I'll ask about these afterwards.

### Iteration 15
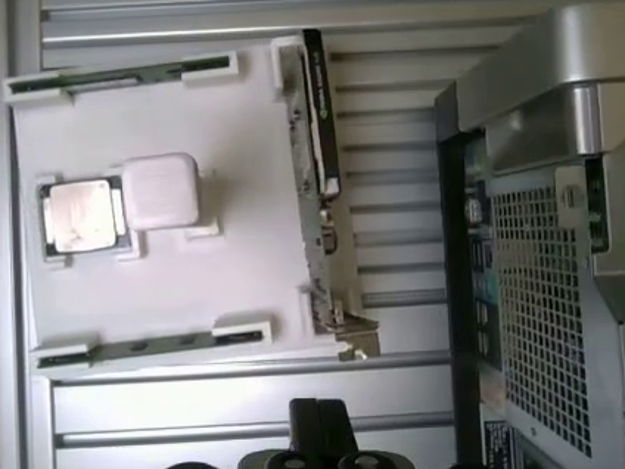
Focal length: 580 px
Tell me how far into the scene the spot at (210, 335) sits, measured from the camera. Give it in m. Roughly 0.362 m.
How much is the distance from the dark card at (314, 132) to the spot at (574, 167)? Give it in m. Roughly 0.125 m.
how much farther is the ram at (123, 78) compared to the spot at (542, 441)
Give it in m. Roughly 0.061 m.

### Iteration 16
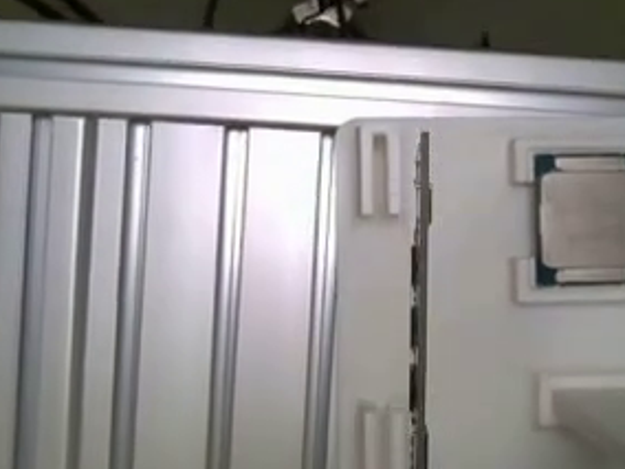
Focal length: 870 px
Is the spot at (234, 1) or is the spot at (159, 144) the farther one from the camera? The spot at (234, 1).
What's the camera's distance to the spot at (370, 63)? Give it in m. Roughly 0.358 m.
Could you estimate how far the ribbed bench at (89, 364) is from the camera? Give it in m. Roughly 0.358 m.
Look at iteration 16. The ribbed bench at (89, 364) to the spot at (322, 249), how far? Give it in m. Roughly 0.106 m.

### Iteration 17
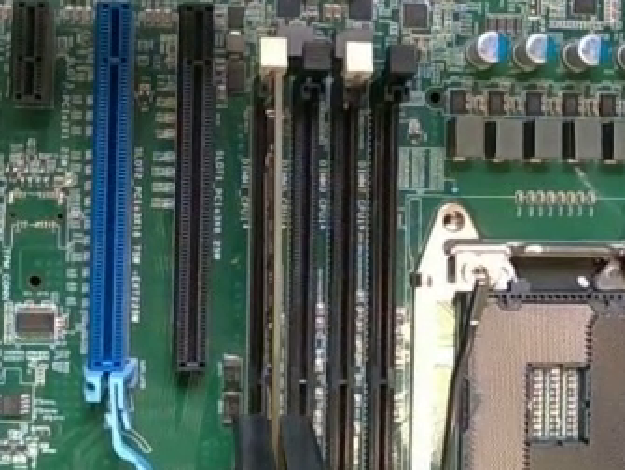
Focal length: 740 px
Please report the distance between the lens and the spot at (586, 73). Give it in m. Roughly 0.203 m.
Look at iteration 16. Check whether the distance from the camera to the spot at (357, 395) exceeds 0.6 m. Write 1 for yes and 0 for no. 0
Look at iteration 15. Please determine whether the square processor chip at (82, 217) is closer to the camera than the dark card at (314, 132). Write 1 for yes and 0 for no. 0
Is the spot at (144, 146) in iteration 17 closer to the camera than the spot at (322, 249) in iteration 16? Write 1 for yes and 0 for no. 1
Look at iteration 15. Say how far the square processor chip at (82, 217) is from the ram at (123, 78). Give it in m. Roughly 0.090 m.
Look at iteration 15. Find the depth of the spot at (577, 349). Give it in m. Roughly 0.248 m.
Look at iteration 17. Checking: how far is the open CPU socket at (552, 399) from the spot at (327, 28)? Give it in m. Roughly 0.114 m.
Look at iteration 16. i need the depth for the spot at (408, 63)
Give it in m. Roughly 0.358 m.
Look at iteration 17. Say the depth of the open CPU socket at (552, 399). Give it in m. Roughly 0.206 m.
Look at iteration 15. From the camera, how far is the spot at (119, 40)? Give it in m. Roughly 0.373 m.
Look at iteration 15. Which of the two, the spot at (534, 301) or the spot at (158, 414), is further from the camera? The spot at (158, 414).
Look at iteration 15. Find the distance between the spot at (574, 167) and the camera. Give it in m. Roughly 0.232 m.
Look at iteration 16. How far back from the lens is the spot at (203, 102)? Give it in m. Roughly 0.358 m.
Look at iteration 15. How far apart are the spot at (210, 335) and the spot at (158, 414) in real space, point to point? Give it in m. Roughly 0.066 m.
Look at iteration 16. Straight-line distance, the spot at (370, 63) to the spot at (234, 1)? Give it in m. Roughly 0.907 m.
